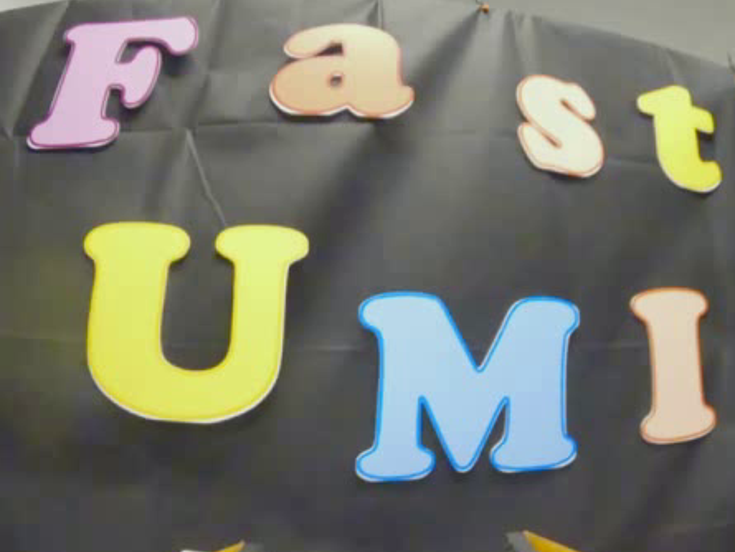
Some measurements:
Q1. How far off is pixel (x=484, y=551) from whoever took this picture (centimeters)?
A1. Around 72.5 centimeters

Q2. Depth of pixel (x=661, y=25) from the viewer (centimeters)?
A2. Around 209.8 centimeters

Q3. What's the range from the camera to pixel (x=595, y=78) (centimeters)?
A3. Around 104.8 centimeters

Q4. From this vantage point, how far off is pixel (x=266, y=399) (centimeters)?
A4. Around 74.9 centimeters

